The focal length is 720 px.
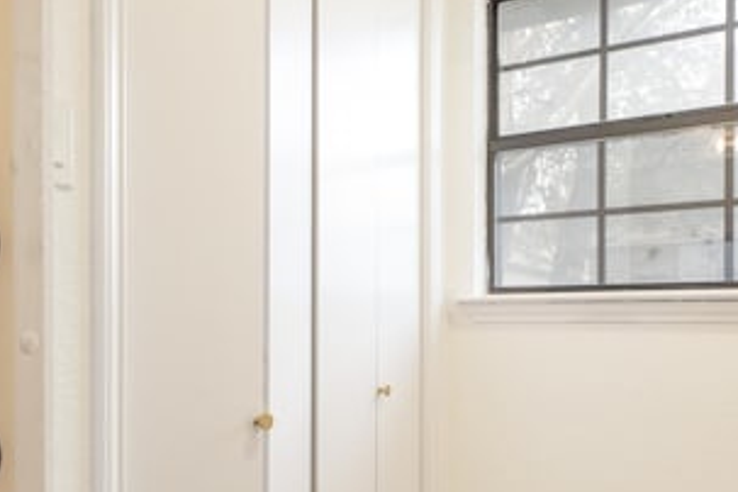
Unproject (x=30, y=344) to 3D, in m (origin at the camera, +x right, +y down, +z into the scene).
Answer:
(-0.28, 0.08, 0.55)

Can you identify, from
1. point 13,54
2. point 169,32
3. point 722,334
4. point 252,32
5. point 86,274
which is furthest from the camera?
point 722,334

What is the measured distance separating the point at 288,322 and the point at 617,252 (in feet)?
4.25

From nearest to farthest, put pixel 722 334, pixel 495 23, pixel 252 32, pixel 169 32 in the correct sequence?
pixel 169 32 < pixel 252 32 < pixel 722 334 < pixel 495 23

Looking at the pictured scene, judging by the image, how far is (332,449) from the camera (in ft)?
5.21

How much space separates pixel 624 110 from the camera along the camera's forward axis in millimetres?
2384

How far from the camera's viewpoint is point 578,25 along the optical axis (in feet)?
8.12

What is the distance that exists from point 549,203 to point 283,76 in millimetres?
1281

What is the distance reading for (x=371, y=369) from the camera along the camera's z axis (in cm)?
181

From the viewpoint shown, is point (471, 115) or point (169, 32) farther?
point (471, 115)

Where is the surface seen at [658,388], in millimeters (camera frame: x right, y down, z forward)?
(766, 403, 2162)

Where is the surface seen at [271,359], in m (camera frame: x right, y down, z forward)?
(-0.19, 0.22, 1.35)

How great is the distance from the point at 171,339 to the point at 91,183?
260mm

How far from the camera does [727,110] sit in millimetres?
2267

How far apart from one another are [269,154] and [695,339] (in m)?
1.38

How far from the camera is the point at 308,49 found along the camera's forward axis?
59.9 inches

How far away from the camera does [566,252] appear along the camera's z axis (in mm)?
2415

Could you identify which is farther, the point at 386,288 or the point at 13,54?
the point at 386,288

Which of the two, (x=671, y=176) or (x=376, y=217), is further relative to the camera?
(x=671, y=176)

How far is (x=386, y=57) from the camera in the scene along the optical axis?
6.47 feet

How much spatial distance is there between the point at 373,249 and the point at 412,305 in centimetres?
32

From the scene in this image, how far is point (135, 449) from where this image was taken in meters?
0.92

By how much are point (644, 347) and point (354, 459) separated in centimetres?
94
